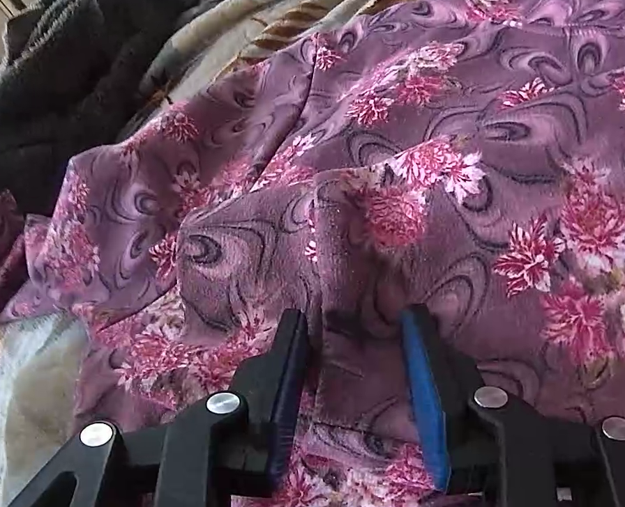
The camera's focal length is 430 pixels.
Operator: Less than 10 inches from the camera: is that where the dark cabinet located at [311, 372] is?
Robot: Not in frame
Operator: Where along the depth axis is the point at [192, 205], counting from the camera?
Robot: 8.0 inches
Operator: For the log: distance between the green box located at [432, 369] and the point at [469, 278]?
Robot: No green box in this image
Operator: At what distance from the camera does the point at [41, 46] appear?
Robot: 12.2 inches
